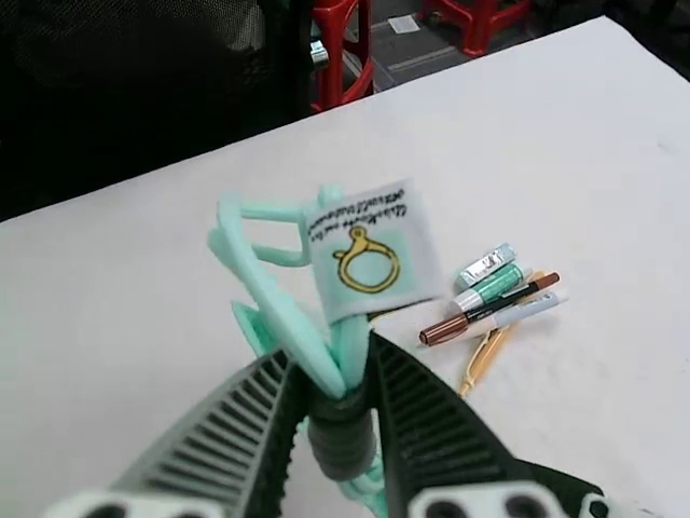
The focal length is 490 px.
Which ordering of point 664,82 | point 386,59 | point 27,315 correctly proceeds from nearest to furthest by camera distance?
point 27,315 → point 664,82 → point 386,59

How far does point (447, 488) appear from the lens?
82 mm

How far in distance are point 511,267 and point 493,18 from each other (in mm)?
1381

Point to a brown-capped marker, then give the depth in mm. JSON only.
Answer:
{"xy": [491, 308], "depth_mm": 396}

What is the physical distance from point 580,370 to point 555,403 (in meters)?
0.035

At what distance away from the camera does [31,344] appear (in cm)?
37.1

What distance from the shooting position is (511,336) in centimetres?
39.4

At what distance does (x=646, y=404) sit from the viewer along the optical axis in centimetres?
37.6

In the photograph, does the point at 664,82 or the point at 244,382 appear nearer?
the point at 244,382

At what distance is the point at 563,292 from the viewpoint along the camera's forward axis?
406mm

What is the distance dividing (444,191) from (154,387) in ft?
0.979

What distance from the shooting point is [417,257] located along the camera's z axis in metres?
0.111

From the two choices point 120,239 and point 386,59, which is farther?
point 386,59

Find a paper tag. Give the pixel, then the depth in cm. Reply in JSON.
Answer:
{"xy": [372, 254], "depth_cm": 11.4}

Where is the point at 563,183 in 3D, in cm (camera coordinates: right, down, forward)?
(22.0, -6.6, 47.1)

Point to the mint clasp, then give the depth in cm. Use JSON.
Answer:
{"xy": [271, 231], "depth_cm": 42.8}

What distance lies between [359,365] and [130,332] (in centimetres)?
30.7

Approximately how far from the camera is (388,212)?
11.4 centimetres

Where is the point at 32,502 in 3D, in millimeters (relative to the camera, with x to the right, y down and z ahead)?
(-198, 164, 321)

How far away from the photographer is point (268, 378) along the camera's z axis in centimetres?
11.2
